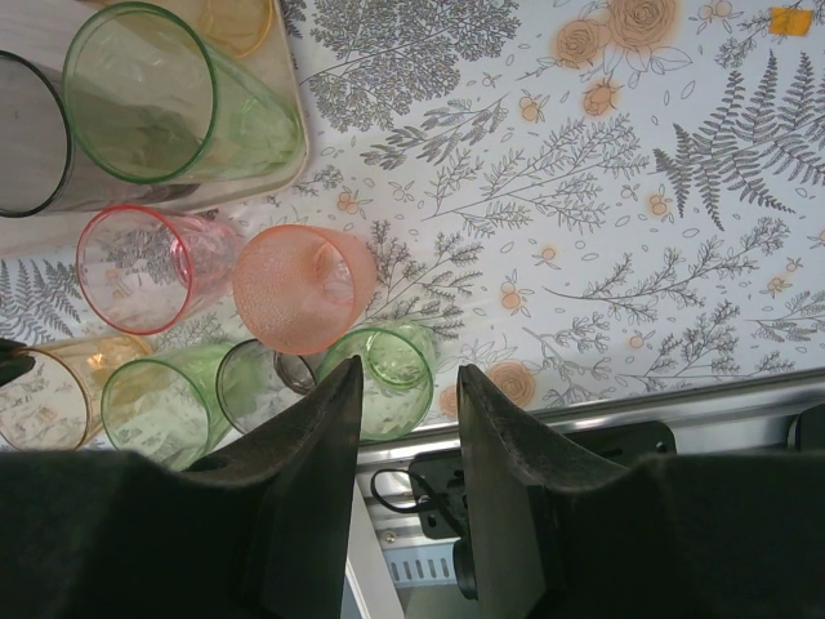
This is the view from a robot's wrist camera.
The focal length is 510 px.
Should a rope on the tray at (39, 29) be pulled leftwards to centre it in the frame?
no
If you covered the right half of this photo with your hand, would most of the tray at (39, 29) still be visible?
yes
